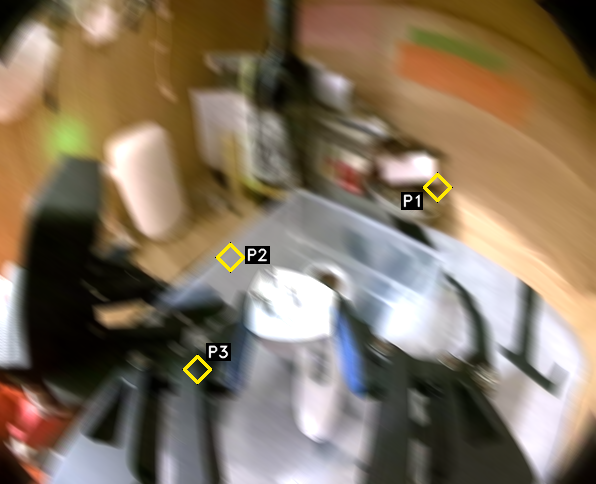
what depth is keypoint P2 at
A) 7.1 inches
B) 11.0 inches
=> A) 7.1 inches
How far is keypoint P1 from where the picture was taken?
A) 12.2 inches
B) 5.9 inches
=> A) 12.2 inches
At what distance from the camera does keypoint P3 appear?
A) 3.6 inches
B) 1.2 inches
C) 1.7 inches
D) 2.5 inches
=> D) 2.5 inches
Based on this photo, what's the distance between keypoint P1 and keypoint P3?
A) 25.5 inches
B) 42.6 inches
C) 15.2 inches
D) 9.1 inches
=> C) 15.2 inches
